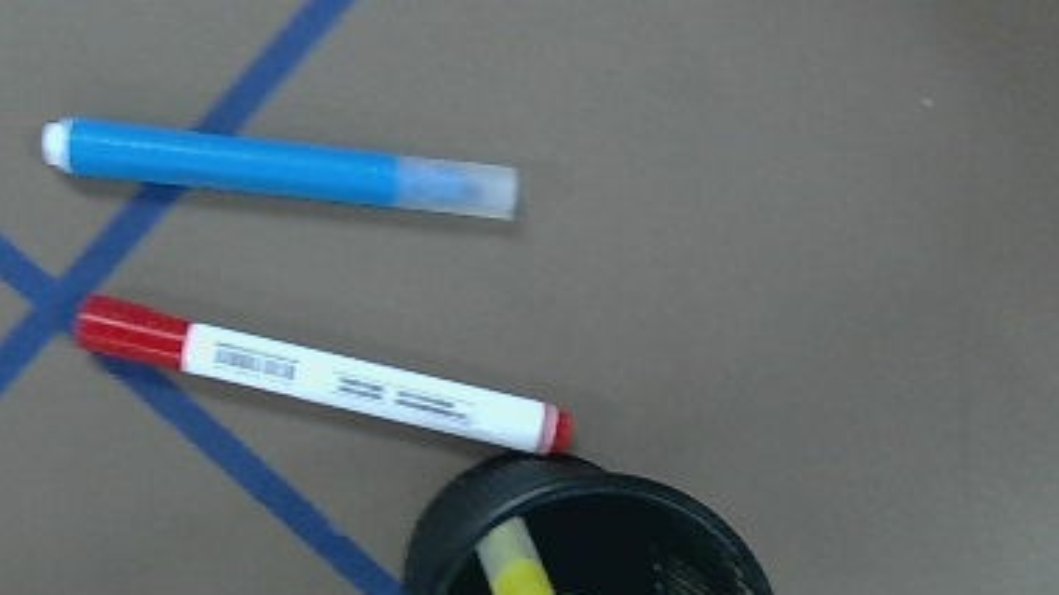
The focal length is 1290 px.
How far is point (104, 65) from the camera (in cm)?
37.0
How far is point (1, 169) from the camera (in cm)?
36.8
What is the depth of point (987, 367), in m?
0.408
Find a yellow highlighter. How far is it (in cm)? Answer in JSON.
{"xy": [509, 557], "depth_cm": 34.0}
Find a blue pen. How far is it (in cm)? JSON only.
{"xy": [93, 149], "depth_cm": 35.9}
